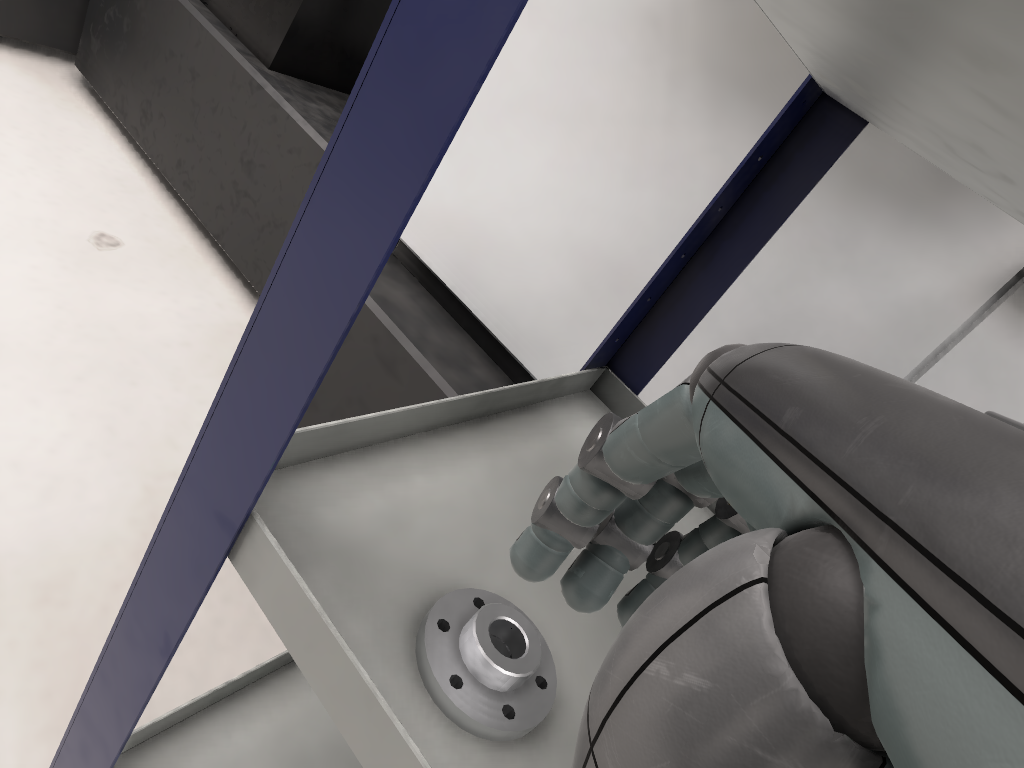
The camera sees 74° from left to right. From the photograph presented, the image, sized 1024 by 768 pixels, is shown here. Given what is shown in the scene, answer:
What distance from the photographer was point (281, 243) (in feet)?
4.15

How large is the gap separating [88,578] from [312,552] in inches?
22.84

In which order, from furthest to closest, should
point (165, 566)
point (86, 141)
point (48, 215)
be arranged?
point (86, 141) → point (48, 215) → point (165, 566)

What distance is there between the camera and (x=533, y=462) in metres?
0.53

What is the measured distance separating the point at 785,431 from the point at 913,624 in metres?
0.04

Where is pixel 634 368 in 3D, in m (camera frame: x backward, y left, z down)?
(-0.666, -0.121, -0.015)

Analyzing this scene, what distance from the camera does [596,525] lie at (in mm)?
206

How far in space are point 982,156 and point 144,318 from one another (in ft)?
3.84

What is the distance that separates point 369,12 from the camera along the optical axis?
4.478ft

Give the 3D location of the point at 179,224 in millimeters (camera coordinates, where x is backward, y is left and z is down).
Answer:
(-1407, 692, -332)

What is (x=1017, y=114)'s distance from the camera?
23.3cm

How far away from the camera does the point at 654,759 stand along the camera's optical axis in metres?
0.09

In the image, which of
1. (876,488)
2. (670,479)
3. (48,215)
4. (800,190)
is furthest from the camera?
(48,215)

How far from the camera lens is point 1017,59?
7.25 inches

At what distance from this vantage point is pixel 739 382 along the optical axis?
0.12 meters

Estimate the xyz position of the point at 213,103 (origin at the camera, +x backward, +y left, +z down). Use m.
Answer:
(-1.334, 0.589, -0.554)

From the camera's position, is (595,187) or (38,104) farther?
(38,104)

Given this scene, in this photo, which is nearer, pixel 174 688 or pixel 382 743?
pixel 382 743

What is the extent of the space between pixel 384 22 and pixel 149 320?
1076 millimetres

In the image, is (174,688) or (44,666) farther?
(174,688)

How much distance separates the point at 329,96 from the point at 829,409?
1482mm

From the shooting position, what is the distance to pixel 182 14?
135.8cm

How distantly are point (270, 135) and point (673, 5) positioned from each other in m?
0.81
